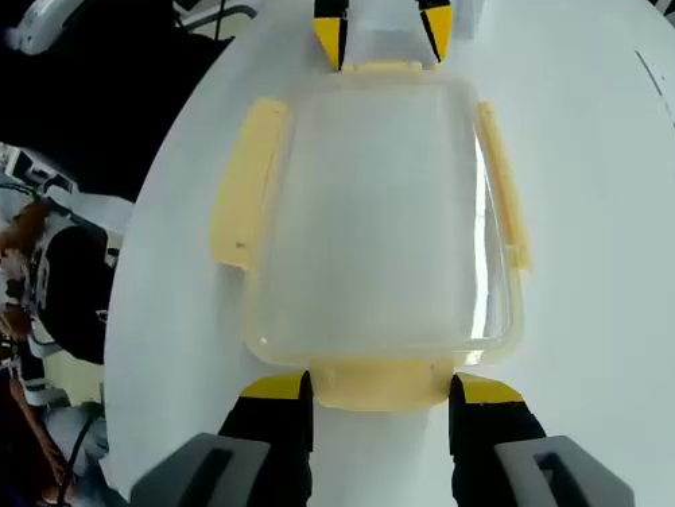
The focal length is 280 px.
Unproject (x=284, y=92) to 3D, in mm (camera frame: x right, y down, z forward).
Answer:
(-49, -135, 211)

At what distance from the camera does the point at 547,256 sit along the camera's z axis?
138 mm

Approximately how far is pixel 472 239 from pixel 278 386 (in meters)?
0.128

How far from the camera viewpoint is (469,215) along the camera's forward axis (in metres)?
0.154

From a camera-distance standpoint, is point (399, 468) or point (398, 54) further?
point (398, 54)

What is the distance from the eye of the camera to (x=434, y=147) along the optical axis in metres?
0.170

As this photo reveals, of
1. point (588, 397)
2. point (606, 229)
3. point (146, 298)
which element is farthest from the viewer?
point (146, 298)

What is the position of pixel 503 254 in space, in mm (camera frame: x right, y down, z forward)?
(95, 0, 144)

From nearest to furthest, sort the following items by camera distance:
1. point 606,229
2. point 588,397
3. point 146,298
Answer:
point 588,397
point 606,229
point 146,298

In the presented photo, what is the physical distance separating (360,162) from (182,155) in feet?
0.539

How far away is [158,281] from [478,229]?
0.230m

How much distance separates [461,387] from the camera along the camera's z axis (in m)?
0.087

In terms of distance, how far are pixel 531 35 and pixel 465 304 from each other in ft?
1.010

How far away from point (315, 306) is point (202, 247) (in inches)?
3.84

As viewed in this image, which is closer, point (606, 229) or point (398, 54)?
point (606, 229)

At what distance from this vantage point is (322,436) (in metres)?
0.140

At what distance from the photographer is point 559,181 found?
0.147 m

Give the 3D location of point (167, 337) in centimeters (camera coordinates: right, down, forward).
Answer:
(-12.8, 6.1, 17.7)

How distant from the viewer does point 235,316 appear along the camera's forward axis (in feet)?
0.556

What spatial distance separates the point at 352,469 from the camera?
0.432 ft

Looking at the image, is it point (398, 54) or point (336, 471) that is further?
point (398, 54)

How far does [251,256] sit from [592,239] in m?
0.214

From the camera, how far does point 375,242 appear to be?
0.158 metres
